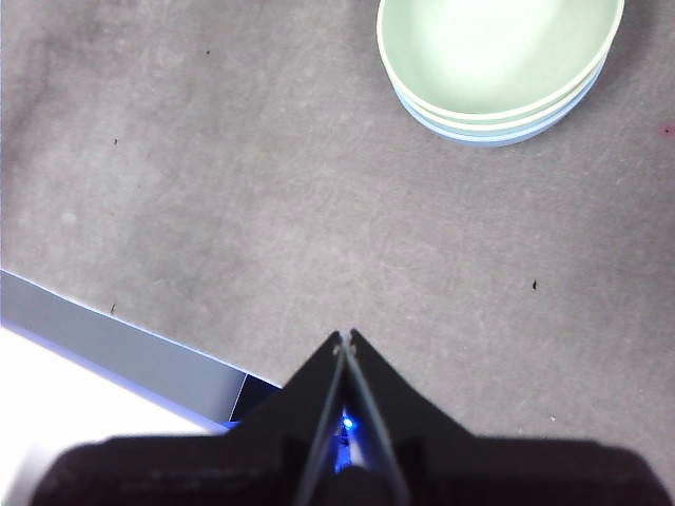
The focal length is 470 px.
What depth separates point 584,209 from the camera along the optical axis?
1.055 ft

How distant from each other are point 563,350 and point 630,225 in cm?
9.3

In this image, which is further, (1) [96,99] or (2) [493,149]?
(1) [96,99]

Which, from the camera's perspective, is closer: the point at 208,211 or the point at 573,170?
the point at 573,170

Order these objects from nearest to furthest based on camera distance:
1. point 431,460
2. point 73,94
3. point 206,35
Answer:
point 431,460 → point 206,35 → point 73,94

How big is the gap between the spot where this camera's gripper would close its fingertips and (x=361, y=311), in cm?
22.2

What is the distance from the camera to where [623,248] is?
1.019 ft

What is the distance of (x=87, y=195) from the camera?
1.475ft

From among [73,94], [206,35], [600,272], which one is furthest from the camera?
[73,94]

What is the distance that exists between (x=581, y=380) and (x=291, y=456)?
0.294 m

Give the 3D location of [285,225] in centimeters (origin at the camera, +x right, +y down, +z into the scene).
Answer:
(-4.9, -2.1, 38.5)

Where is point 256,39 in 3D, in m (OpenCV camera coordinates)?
(-0.079, -0.189, 0.424)

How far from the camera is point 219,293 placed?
1.284ft

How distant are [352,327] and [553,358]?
13.8cm

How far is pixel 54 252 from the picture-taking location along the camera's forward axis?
0.449 meters

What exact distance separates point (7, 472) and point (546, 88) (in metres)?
0.553

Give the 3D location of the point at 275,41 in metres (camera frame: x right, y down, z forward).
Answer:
(-0.061, -0.184, 0.418)

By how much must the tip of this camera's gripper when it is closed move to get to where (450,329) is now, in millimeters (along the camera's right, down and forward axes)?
(74, 29, 200)

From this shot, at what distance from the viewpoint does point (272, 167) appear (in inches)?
15.64

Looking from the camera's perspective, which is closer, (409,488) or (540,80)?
(409,488)

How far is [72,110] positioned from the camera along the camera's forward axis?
47.4 cm

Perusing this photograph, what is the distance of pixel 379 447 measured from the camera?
0.084 metres

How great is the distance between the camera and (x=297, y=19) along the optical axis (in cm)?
41.5

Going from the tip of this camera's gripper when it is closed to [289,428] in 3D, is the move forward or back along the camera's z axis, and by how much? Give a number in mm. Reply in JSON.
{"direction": "back", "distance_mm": 53}

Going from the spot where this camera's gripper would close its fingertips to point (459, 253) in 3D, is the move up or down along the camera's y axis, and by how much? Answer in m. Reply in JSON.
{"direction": "up", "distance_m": 0.024}

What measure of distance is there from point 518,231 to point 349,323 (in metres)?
0.138

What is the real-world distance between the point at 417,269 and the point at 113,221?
281mm
